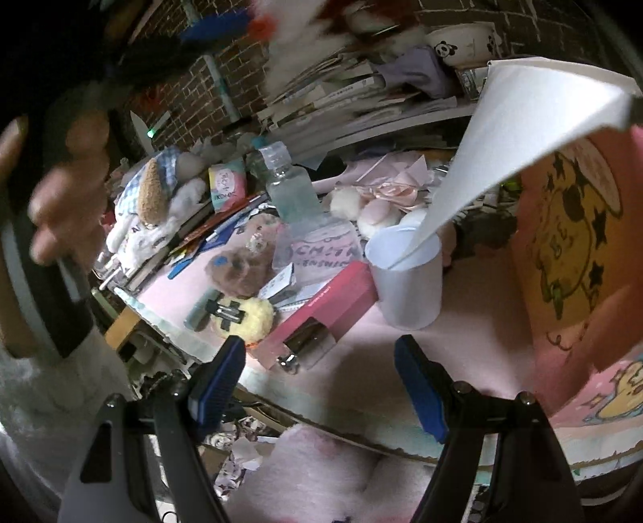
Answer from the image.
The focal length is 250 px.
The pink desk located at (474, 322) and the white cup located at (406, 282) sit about 6 centimetres from each other.
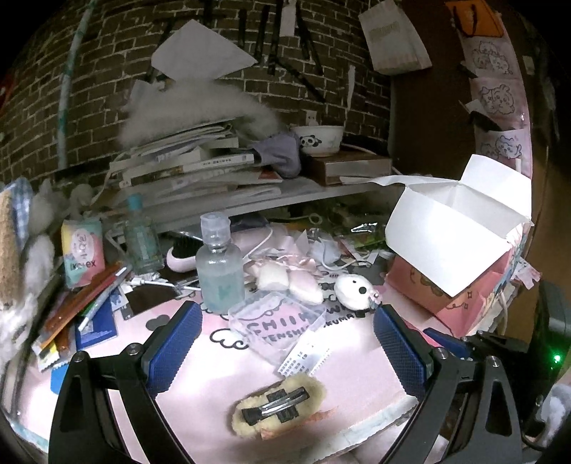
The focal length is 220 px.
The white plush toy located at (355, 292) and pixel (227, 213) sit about 21 centimetres from each other.
